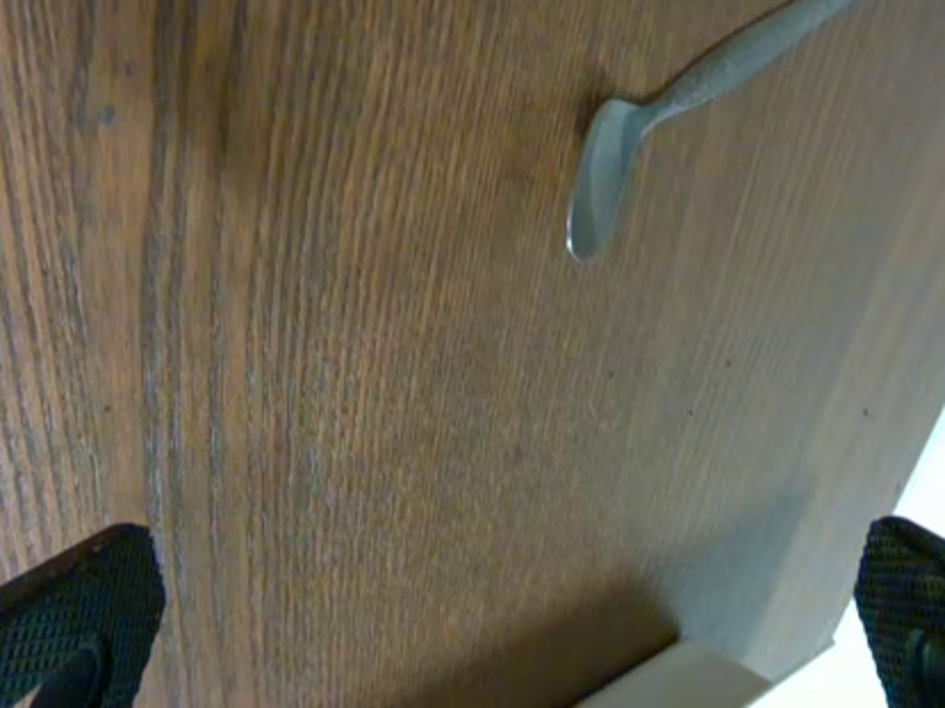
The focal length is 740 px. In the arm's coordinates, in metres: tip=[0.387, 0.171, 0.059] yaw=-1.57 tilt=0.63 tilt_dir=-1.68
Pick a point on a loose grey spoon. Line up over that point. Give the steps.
Loose grey spoon: pixel (734, 62)
Spot straight below the gripper: (298, 322)
Offset right in the picture ≈ 0.118 m
Offset up in the picture ≈ 0.036 m
Picture right, in the arm's axes = (cos(yaw), sin(yaw)) = (cos(-1.57), sin(-1.57)) = (0.001, -1.000)
Picture up, in the arm's axes = (-sin(yaw), cos(yaw)) = (1.000, 0.001)
Move = offset right × picture right + offset up × picture up = 0.118 × (0.001, -1.000) + 0.036 × (1.000, 0.001) = (0.036, -0.118) m
Target = tip + move = (0.387, 0.171) + (0.036, -0.118) = (0.423, 0.053) m
Distance to move = √(0.036² + (-0.118)²) = 0.123 m
Lined up before moving (within 0.02 m)? 0.123 ≥ 0.02, so no
